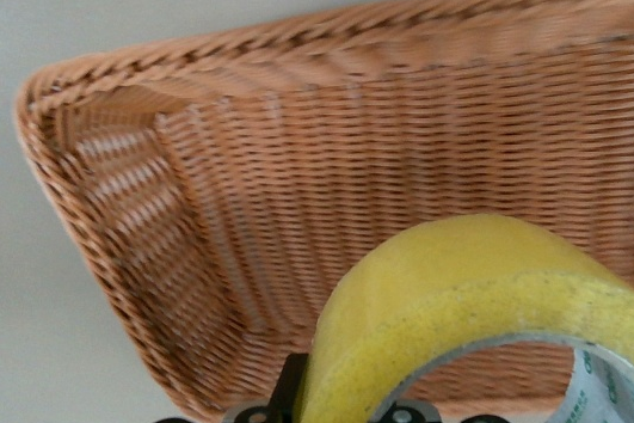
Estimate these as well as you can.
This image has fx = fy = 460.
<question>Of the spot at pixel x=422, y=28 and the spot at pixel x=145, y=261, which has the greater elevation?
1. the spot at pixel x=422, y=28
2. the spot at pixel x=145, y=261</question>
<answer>1. the spot at pixel x=422, y=28</answer>
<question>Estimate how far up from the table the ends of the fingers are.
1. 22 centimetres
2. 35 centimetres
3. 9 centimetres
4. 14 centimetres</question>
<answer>4. 14 centimetres</answer>
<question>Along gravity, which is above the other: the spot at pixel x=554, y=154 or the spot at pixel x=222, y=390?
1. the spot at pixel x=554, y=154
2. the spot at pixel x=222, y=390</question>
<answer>2. the spot at pixel x=222, y=390</answer>
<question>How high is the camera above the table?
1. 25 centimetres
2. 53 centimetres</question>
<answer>1. 25 centimetres</answer>
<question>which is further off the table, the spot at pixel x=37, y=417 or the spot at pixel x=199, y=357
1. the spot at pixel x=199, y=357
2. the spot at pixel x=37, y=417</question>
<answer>1. the spot at pixel x=199, y=357</answer>
